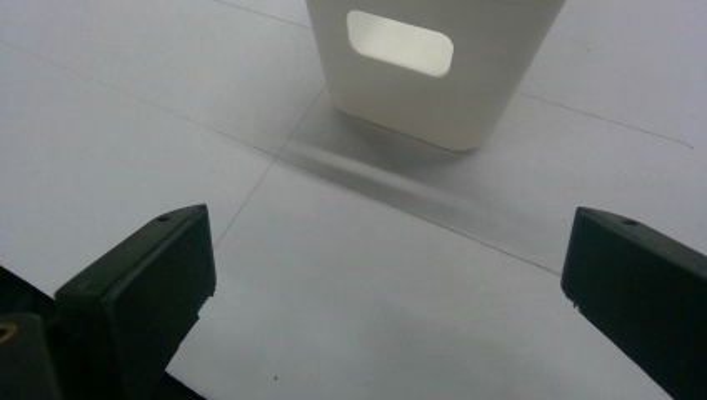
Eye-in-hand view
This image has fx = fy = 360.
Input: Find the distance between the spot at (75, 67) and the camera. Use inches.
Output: Close to 9.1 in.
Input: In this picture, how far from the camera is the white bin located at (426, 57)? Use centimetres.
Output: I'd say 21.5 cm.
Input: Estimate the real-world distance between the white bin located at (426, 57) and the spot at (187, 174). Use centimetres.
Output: I'd say 15.1 cm.
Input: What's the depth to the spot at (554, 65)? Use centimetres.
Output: The camera is 20.9 cm from the spot at (554, 65).
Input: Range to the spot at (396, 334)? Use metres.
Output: Its depth is about 0.152 m.
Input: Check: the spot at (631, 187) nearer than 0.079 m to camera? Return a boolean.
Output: false
